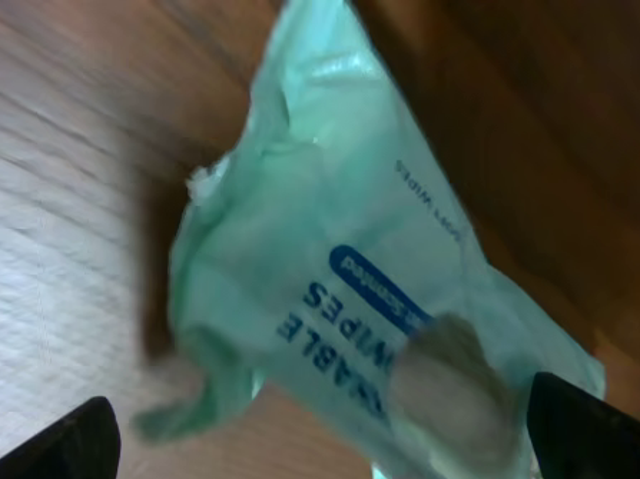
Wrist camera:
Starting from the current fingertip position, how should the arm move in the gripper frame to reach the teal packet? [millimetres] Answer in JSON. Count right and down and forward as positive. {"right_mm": 4, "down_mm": -36, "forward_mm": 8}
